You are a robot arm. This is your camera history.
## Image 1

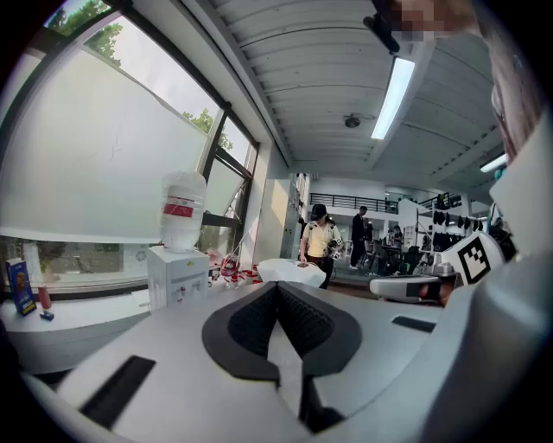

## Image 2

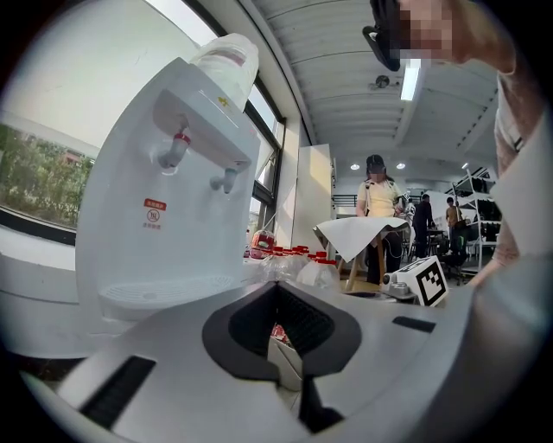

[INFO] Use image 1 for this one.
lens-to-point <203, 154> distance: 4.1 feet
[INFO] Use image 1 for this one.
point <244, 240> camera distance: 6.8 feet
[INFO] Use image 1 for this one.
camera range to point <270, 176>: 7.4 feet
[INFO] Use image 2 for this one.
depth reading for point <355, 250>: 2.0 feet
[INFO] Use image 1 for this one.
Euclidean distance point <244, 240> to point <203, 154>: 4.5 feet
